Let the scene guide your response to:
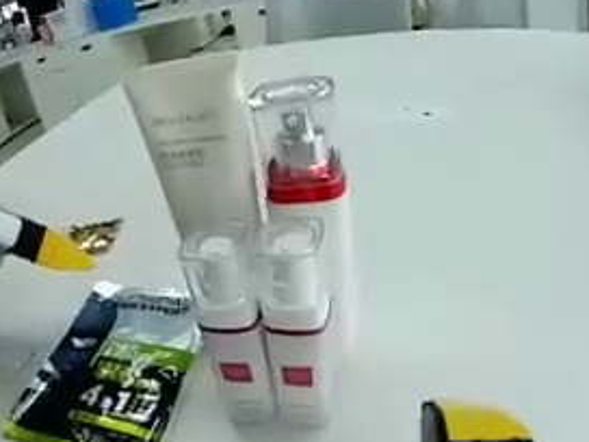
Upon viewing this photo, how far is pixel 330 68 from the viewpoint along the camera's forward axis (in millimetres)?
833

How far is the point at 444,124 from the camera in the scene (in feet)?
1.785

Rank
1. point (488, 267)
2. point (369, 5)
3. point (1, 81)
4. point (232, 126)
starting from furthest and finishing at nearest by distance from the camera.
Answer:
point (1, 81)
point (369, 5)
point (488, 267)
point (232, 126)

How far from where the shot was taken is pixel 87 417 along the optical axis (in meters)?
0.240

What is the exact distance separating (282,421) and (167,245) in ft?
0.727

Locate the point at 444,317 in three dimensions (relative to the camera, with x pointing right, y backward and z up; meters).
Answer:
(0.104, -0.291, -0.063)

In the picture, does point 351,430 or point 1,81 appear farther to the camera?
point 1,81

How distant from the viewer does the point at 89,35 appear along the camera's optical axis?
2441 millimetres

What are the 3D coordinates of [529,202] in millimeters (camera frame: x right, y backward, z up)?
(222, -383, 15)

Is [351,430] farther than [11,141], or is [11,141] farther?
[11,141]

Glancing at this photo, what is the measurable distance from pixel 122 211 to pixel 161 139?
291 millimetres

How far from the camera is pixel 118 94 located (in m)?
0.951

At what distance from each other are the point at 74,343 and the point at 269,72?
700 millimetres

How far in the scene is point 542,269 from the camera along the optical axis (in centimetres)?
31.1

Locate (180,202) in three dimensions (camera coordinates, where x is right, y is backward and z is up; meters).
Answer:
(-0.057, -0.222, 0.009)

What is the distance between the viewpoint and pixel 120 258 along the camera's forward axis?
1.293 feet

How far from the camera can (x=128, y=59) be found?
259.3 cm

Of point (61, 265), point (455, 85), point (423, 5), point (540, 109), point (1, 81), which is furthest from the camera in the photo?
point (1, 81)

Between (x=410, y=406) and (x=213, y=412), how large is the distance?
114mm

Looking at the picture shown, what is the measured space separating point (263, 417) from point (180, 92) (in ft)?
0.559

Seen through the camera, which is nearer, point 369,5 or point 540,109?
point 540,109

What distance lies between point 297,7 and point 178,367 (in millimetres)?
1152

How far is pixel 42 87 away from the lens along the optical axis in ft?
8.610
